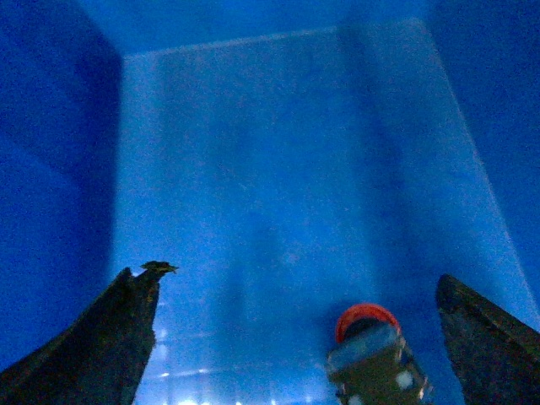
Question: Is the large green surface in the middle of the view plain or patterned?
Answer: The large surface in the middle of the view is blue rather than green, and it appears plain.

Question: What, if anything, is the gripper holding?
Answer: Nothing appears to be held

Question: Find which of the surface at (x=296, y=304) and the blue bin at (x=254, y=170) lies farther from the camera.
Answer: blue bin at (x=254, y=170)

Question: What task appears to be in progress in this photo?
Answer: Apparently picking or placing items in a bin

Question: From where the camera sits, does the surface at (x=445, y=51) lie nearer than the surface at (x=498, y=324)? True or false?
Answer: False

